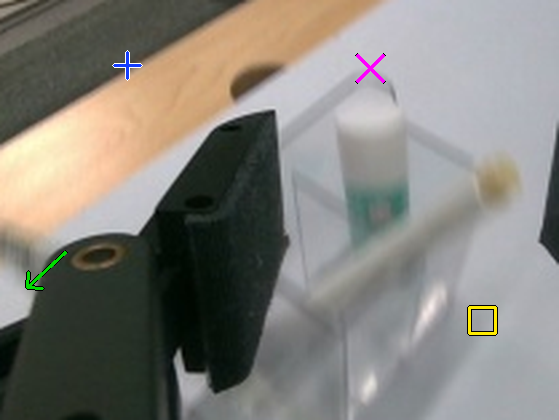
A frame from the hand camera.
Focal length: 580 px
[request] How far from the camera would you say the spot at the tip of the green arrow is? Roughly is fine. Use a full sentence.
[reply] From the lens, the spot at the tip of the green arrow is about 297 mm away.
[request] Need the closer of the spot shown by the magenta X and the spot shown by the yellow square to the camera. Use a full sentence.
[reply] Of the two, the spot shown by the magenta X and the spot shown by the yellow square, the one nearest the camera is the spot shown by the yellow square.
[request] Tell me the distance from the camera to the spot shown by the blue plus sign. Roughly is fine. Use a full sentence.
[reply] In camera coordinates, the spot shown by the blue plus sign has a depth of 1468 mm.
